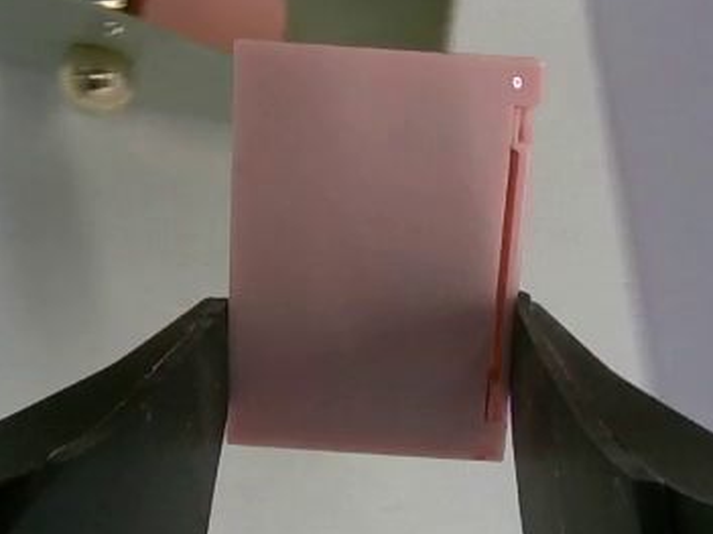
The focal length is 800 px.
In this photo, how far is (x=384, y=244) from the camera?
0.137 meters

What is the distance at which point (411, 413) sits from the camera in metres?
0.144

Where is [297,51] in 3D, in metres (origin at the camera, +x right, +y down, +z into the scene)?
(-0.010, -0.036, 0.131)

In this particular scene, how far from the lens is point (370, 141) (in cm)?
13.3

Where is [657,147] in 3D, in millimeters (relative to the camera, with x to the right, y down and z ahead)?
(175, -70, 450)

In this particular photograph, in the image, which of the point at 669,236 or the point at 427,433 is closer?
the point at 427,433

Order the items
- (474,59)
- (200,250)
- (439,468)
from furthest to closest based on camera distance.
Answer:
(439,468) → (200,250) → (474,59)

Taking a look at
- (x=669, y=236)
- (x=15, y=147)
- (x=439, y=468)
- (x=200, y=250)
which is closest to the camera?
(x=15, y=147)

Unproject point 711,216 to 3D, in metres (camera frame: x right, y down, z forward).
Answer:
(0.199, -0.028, 0.433)

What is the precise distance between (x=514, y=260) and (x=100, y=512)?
0.079 metres

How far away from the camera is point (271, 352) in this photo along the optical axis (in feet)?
0.466

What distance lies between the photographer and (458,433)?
0.474ft

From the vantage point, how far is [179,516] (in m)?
0.113

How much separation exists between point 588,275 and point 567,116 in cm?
9.8

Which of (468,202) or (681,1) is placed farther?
(681,1)

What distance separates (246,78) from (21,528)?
0.276ft

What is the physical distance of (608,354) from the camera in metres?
0.493

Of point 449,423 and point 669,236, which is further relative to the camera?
point 669,236

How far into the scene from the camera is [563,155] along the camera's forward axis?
0.467 meters

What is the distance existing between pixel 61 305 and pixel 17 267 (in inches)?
0.84

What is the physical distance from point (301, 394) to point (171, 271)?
0.639ft

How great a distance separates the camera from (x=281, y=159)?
0.442 feet

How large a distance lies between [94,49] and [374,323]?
149 mm
